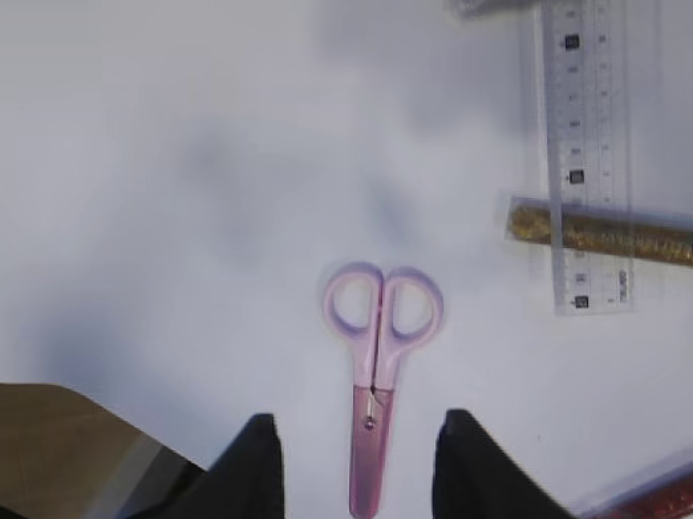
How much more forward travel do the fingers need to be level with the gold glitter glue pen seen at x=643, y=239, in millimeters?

137mm.

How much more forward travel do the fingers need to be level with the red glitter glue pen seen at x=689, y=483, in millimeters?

111mm.

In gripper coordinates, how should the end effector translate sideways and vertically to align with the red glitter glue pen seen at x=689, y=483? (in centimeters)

14.1cm to the right and 11.1cm down.

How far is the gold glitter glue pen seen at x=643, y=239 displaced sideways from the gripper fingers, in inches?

4.5in to the right.

